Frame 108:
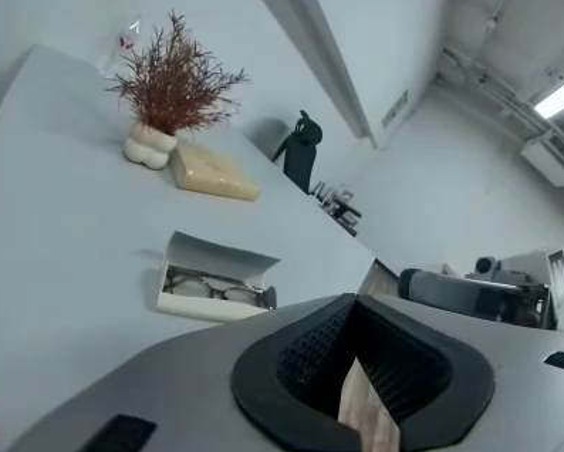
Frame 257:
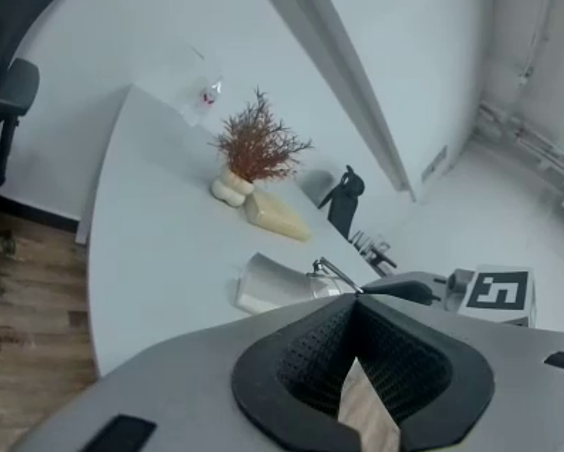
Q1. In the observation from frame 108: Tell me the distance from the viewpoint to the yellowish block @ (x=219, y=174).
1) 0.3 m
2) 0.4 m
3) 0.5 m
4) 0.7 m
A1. 3

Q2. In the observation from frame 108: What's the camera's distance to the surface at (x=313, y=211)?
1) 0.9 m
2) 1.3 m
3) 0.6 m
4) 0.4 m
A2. 1

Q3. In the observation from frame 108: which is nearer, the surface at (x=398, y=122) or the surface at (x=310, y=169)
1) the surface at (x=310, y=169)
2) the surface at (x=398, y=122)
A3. 1

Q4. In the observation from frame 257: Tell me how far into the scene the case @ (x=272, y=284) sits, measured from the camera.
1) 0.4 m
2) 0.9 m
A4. 1

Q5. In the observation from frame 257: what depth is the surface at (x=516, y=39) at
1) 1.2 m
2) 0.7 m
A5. 2

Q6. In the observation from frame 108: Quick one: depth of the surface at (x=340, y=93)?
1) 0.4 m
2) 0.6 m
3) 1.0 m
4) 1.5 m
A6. 4

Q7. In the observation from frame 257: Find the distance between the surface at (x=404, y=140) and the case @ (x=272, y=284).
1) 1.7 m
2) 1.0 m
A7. 1

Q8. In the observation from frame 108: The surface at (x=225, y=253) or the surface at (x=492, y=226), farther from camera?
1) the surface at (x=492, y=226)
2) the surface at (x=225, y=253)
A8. 1

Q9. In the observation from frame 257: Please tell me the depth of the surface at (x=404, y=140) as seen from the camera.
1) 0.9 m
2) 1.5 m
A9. 2

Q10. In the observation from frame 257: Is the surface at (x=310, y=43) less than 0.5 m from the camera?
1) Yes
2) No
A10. 2

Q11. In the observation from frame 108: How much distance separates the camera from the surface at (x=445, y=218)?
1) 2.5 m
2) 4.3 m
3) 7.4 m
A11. 1

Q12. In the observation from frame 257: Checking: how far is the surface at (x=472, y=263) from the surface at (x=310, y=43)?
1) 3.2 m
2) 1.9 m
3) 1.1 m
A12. 1

